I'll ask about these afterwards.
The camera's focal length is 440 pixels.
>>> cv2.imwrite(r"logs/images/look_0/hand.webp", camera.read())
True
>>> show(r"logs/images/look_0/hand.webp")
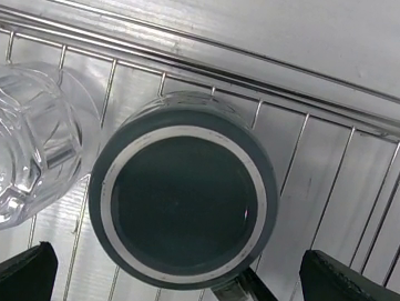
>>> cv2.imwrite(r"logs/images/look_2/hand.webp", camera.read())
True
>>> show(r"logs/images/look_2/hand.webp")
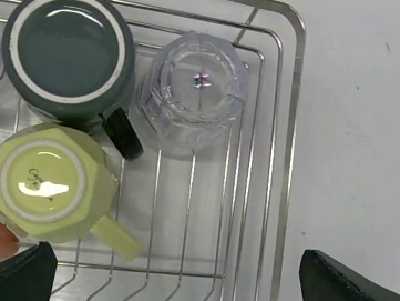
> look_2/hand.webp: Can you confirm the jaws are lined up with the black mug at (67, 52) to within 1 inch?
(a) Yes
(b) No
b
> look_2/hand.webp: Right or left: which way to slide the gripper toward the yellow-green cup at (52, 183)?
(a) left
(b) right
a
